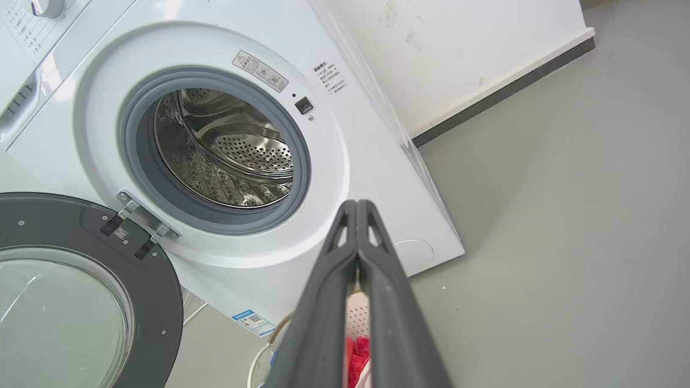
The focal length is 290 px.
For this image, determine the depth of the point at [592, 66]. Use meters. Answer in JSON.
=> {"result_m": 0.878}
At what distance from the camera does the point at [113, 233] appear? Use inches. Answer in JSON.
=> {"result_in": 21.8}
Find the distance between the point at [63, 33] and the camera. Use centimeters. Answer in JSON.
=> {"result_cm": 41.5}
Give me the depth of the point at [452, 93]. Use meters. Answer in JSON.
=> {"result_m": 1.039}
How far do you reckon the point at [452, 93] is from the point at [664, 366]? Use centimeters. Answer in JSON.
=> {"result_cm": 90.1}
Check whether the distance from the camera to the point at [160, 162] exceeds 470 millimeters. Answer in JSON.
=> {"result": true}
